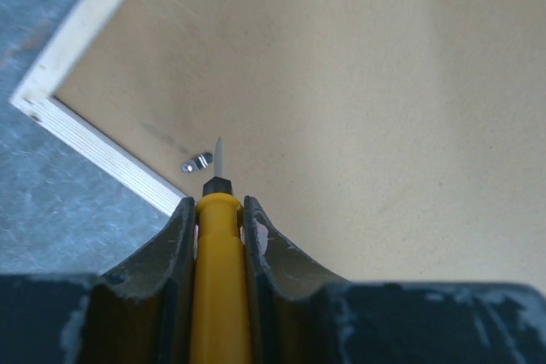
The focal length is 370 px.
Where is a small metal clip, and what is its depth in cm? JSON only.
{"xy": [200, 161], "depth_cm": 23.6}
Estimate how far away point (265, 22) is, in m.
0.217
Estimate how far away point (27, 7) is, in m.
0.212
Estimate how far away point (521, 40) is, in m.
0.235
